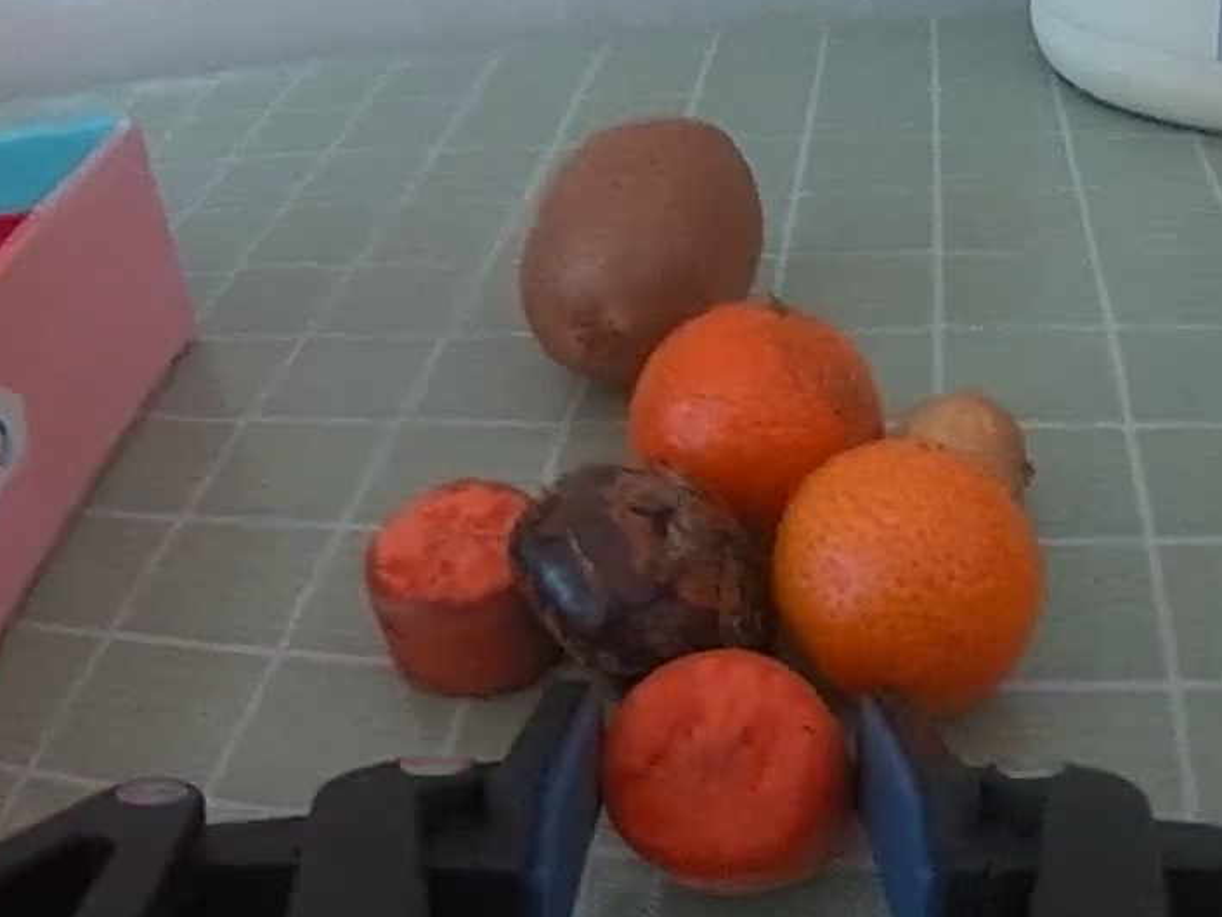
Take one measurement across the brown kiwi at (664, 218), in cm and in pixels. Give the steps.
Real size ≈ 5.3 cm
Edges: (529, 325), (743, 157)
Size in pixels = √((743 - 529)² + (325 - 157)²) = 272 px
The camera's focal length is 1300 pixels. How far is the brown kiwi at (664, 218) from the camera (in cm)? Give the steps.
Depth = focal length · real size / size in pixels = 1300 · 5.3 / 272 = 25.3 cm
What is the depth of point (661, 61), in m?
0.406
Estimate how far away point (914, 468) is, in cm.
17.1
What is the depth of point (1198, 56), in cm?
31.7
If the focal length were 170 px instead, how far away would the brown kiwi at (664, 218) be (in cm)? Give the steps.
Depth = focal length · real size / size in pixels = 170 · 5.3 / 272 = 3.3 cm
